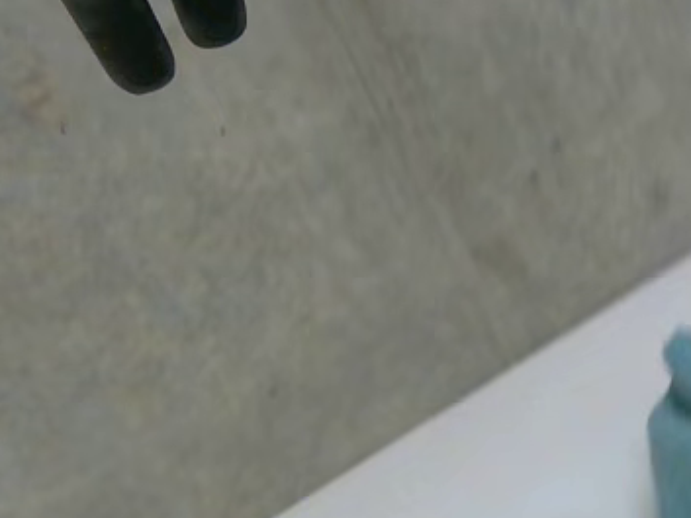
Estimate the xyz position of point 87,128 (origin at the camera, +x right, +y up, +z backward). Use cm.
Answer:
(-20.4, 10.5, -63.8)

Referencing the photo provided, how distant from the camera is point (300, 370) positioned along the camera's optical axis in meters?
0.69

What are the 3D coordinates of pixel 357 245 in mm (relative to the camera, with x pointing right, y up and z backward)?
(12, 12, -689)

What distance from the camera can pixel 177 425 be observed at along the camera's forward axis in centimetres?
67.5

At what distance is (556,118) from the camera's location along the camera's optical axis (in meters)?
0.71

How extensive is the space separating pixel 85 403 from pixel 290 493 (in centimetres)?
19.1

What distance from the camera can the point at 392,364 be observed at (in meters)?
0.70

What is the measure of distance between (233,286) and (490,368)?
25.1 cm

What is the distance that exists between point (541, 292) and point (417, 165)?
0.17 m

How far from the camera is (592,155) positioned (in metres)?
0.72

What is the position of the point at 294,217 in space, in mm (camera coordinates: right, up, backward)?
(-43, 36, -676)

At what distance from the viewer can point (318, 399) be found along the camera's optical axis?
695 mm

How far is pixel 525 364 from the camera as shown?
71.4cm

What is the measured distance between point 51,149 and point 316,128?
21.1 cm

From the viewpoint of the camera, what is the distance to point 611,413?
1.864 ft

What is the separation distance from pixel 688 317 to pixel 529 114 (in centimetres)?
23.6

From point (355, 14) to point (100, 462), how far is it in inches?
17.18

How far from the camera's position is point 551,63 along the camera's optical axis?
70.7 cm
